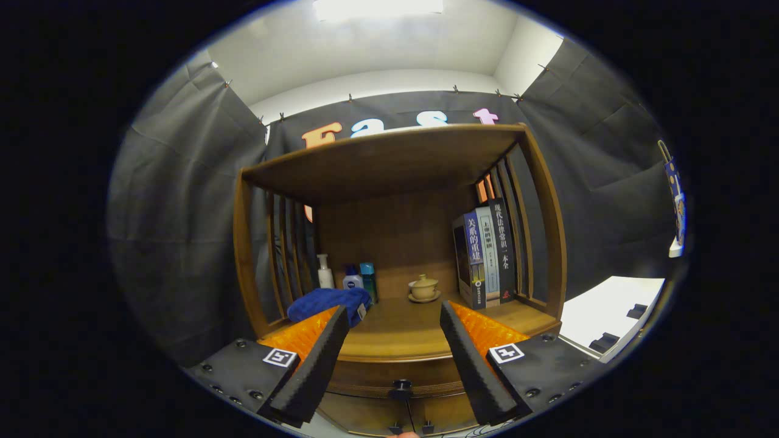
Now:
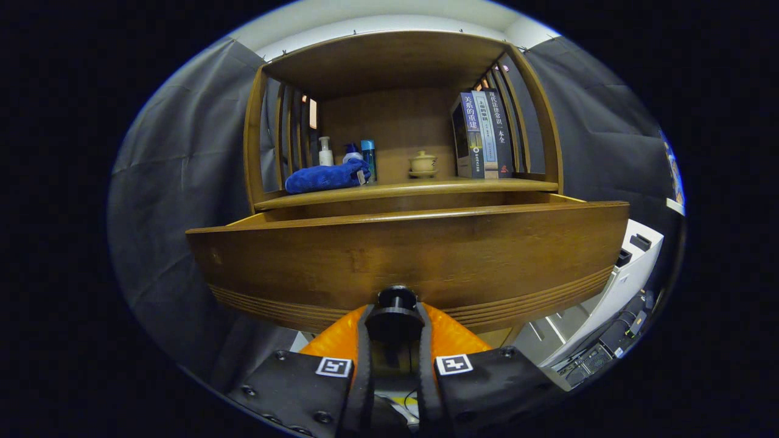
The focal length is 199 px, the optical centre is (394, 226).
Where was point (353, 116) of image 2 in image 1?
[350, 227]
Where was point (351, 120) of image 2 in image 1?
[348, 231]
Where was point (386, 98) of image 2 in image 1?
[383, 206]
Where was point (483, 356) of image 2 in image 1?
on the gripper
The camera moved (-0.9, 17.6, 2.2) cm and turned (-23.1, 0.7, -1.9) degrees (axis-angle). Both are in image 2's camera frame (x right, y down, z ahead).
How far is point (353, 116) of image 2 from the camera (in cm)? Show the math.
In image 1: (350, 227)
Lens distortion: too large to triangulate
Depth by eye ≈ 57.3 cm
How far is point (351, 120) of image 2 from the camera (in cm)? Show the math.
In image 1: (348, 231)
Lens distortion: too large to triangulate
Depth by eye ≈ 57.8 cm
